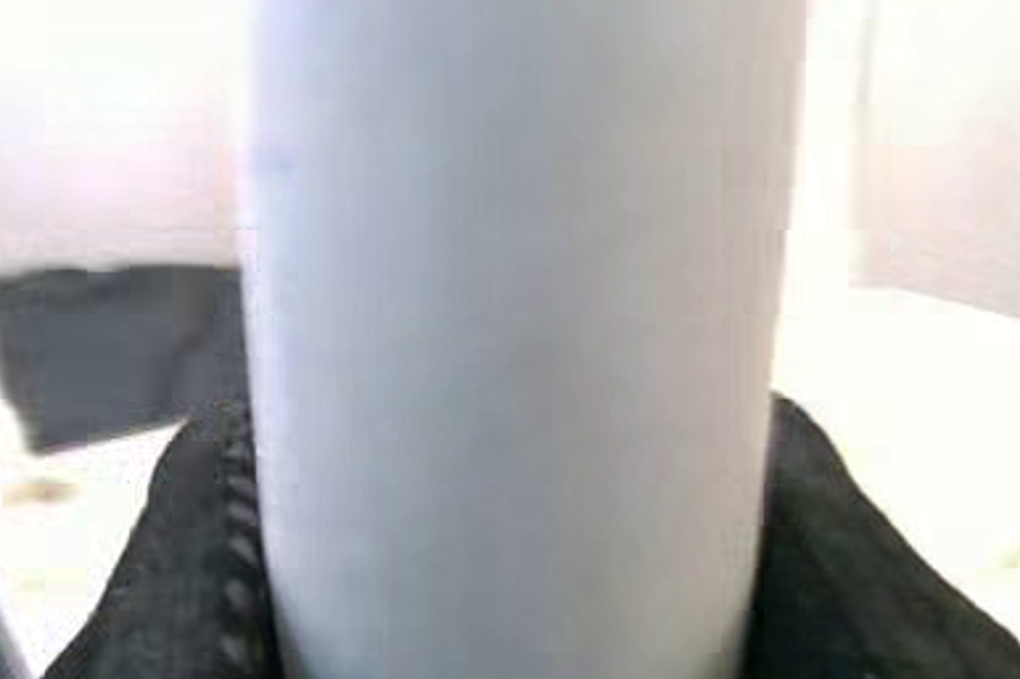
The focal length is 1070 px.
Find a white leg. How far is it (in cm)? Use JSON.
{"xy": [532, 17], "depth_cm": 5.4}
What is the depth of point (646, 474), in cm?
5.9
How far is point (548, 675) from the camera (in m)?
0.06
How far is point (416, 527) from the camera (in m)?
0.06
